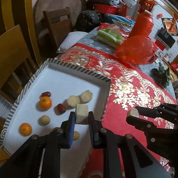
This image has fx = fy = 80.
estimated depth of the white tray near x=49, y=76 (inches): 10.1
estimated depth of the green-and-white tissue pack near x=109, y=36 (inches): 16.1
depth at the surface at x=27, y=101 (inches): 7.8
